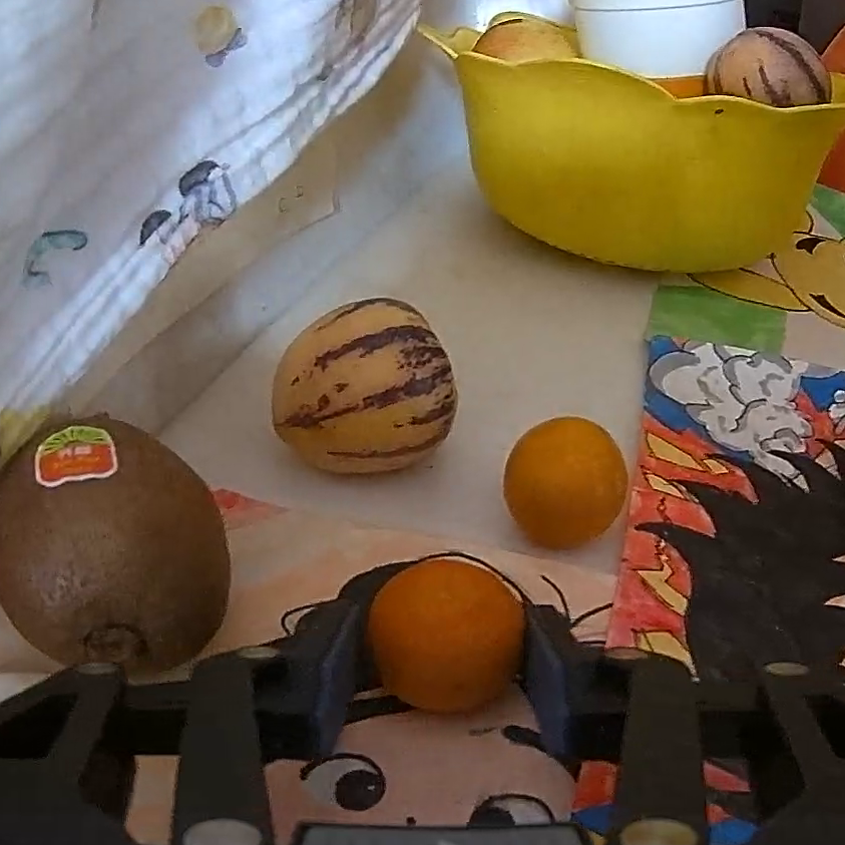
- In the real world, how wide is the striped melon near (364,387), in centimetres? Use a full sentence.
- The physical width of the striped melon near (364,387) comes out to 5.0 cm.
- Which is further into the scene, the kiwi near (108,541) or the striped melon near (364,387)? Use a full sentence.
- Between the kiwi near (108,541) and the striped melon near (364,387), the one lying at greater depth is the striped melon.
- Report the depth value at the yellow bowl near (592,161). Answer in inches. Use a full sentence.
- The yellow bowl near (592,161) is at a depth of 11.0 in.
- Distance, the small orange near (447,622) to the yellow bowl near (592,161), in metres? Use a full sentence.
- The actual distance between the small orange near (447,622) and the yellow bowl near (592,161) is close to 0.209 m.
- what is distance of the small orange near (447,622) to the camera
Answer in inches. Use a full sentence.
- Relative to the camera, the small orange near (447,622) sits at a depth of 5.6 in.
